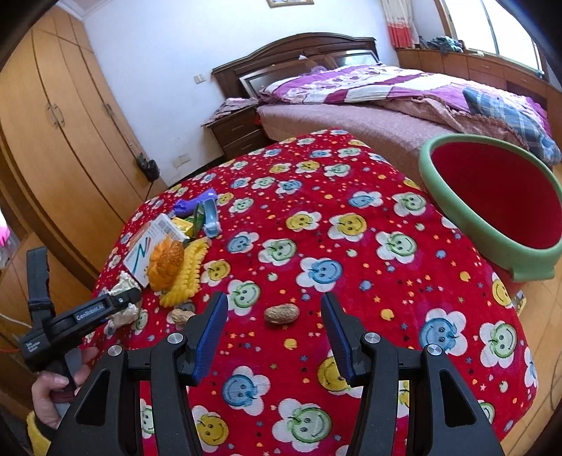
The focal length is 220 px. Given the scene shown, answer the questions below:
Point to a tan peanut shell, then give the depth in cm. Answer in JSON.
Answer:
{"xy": [282, 313], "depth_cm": 15.4}

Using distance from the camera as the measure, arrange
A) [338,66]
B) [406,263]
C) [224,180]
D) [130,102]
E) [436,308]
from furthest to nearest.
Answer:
[338,66]
[130,102]
[224,180]
[406,263]
[436,308]

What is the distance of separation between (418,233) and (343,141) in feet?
0.82

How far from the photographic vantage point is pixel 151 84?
52.49 inches

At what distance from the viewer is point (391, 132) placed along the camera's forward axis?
1.922 feet

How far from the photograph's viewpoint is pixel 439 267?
13.6 centimetres

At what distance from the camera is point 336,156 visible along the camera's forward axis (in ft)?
1.04

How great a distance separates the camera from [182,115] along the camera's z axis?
163.5 cm

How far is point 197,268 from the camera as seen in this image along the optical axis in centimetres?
21.1

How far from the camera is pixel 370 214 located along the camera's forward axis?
0.663ft

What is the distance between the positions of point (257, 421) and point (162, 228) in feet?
0.77

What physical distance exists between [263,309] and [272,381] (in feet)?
0.20

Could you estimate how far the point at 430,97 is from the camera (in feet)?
1.59

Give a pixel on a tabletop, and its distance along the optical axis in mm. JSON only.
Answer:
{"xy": [316, 196], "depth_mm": 258}

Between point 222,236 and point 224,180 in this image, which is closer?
point 222,236

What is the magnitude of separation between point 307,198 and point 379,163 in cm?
11.6

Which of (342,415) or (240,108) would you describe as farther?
(240,108)

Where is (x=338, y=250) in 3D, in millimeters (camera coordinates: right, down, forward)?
(56, 10, 190)

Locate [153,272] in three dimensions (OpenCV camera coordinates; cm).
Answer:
(-12.5, 3.3, 19.5)
